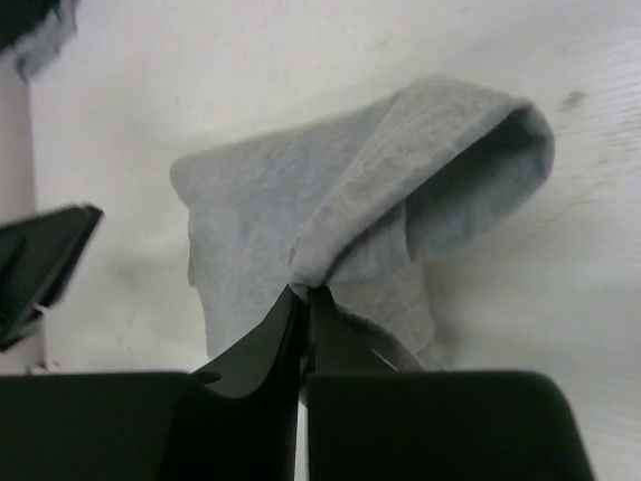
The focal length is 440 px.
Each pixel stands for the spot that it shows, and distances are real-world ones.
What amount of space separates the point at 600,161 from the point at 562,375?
0.105 m

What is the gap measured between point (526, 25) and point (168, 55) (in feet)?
1.074

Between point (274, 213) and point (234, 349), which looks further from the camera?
point (274, 213)

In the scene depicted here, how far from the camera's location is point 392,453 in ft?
0.099

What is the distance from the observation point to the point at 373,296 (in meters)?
0.214

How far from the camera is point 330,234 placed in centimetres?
14.6

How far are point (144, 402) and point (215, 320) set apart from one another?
345 millimetres

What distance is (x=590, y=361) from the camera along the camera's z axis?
0.208 m

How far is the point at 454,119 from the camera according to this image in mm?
148

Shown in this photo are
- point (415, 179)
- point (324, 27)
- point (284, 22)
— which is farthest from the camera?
point (284, 22)

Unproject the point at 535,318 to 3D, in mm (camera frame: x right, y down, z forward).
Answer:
(109, 40, 223)

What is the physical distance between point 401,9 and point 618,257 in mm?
180

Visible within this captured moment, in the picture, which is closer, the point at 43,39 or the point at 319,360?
the point at 319,360

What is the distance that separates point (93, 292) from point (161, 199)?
20.2 cm

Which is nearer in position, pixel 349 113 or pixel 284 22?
pixel 349 113

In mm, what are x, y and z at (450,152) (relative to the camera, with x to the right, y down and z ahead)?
(43, -29, 144)

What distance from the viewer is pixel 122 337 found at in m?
0.512

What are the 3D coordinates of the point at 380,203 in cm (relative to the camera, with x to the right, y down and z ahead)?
(2.0, -1.3, 14.7)

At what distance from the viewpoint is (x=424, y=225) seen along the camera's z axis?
0.193 metres

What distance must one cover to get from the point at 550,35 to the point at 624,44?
3.2 cm

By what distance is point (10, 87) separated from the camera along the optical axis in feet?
2.248

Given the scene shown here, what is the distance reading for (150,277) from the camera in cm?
46.3

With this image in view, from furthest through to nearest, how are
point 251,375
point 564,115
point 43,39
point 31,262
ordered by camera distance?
point 43,39, point 31,262, point 564,115, point 251,375
